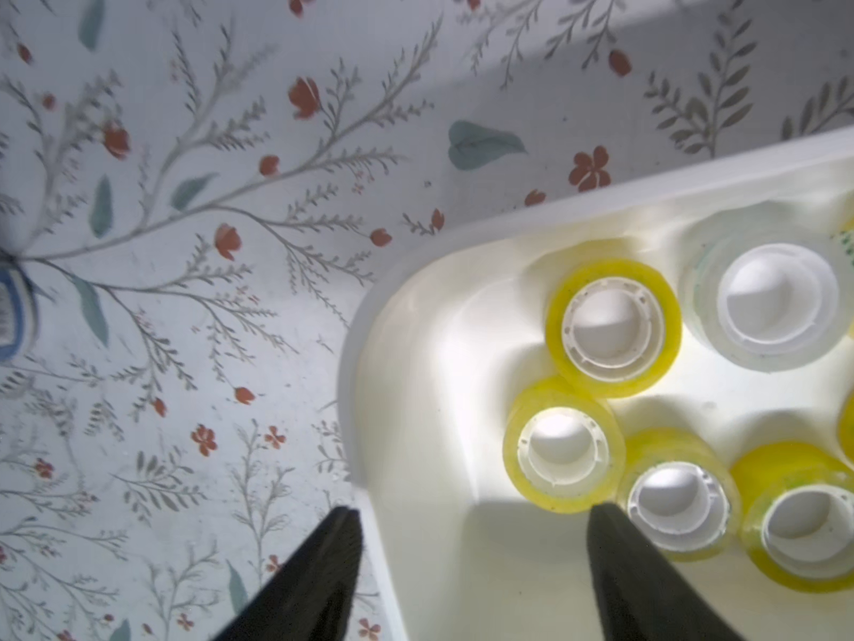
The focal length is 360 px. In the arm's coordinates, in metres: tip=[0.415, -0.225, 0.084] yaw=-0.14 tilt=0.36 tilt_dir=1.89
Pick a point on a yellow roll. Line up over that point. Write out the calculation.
Yellow roll: pixel (679, 494)
Spot straight below the gripper: (495, 413)
Offset right in the image ≈ 0.081 m
Offset up in the image ≈ -0.030 m
Image right, in the arm's axes = (cos(yaw), sin(yaw)) = (cos(-0.14), sin(-0.14)) = (0.990, -0.140)
Image up, in the arm's axes = (-sin(yaw), cos(yaw)) = (0.140, 0.990)
Move = offset right × image right + offset up × image up = 0.081 × (0.990, -0.140) + (-0.030) × (0.140, 0.990) = (0.076, -0.041) m
Goal = tip + move = (0.415, -0.225) + (0.076, -0.041) = (0.491, -0.266) m
Distance to move = √(0.076² + (-0.041)²) = 0.086 m
Lined up before the move (within 0.02 m)? 0.086 ≥ 0.02, so no
